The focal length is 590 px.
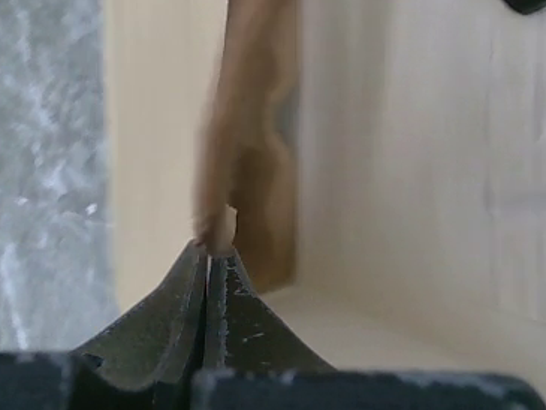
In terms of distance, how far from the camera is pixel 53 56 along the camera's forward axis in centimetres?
43.8

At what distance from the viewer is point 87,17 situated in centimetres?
43.8

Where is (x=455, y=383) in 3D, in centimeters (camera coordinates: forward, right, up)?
(3.4, 1.0, -1.0)

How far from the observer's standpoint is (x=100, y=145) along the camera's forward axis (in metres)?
0.430

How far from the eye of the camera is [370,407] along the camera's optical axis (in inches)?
1.30

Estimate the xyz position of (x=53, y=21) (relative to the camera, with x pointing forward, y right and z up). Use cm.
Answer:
(44.1, -17.1, 14.3)

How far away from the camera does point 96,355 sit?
7.7 cm

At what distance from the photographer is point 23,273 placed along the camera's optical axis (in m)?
0.427

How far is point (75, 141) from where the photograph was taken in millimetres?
431

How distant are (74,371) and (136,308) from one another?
0.205ft

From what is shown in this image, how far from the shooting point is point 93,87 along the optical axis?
433mm

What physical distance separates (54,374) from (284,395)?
1.4 cm

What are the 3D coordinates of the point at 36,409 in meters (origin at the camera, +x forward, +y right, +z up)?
(0.032, -0.013, -0.011)

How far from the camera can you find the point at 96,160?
16.89 inches
